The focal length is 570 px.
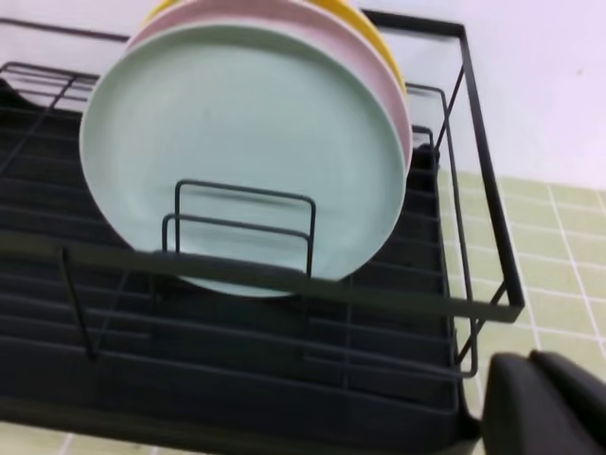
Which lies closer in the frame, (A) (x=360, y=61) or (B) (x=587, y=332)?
(A) (x=360, y=61)

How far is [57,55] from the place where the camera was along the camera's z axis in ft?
1.738

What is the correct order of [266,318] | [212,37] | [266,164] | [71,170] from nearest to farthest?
[212,37], [266,164], [266,318], [71,170]

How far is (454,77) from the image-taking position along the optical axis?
498mm

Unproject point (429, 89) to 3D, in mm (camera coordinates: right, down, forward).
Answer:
(118, -133, 500)

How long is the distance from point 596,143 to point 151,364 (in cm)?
43.2

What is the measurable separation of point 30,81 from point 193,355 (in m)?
0.326

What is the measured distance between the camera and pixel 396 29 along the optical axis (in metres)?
0.482

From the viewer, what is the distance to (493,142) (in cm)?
53.4

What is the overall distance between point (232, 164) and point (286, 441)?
158 mm

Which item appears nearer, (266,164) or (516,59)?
(266,164)

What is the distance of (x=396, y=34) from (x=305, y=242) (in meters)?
0.222

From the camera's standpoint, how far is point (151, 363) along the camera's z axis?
0.344 metres

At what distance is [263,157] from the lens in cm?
32.3

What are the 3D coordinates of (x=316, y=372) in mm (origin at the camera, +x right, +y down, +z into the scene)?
(15, 78, 353)

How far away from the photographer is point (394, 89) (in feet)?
1.019

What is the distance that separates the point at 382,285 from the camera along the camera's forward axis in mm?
406

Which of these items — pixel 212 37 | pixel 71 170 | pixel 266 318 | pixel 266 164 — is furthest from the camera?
pixel 71 170

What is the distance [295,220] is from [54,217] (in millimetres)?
184

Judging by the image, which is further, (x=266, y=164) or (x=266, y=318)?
(x=266, y=318)

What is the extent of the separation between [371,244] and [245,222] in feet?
0.258

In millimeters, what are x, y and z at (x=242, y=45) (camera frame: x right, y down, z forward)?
(-25, -98, 284)

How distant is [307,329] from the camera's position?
1.229 ft
